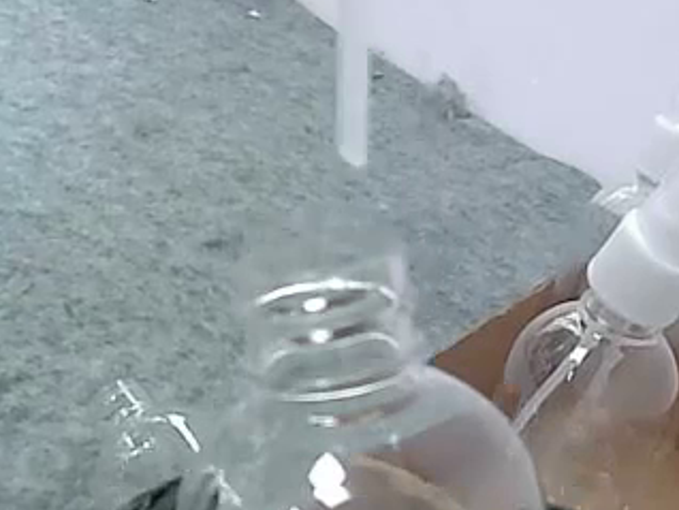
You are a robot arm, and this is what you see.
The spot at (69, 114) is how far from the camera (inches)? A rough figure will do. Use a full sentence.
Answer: Seen from the camera, the spot at (69, 114) lies at a depth of 20 inches.
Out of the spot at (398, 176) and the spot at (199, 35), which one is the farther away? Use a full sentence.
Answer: Comparing the spot at (199, 35) and the spot at (398, 176), the more distant object is the spot at (199, 35).
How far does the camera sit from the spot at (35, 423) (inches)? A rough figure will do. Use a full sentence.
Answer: The depth of the spot at (35, 423) is 12 inches.
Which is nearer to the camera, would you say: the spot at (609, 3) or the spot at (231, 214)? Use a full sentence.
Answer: Comparing how far the spot at (609, 3) and the spot at (231, 214) are from the camera, the nearer is the spot at (231, 214).
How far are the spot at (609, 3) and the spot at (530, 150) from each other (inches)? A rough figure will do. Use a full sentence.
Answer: The spot at (609, 3) and the spot at (530, 150) sit about 4 inches from each other.
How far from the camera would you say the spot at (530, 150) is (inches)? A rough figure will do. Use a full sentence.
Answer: The spot at (530, 150) lies at roughly 24 inches from the camera.
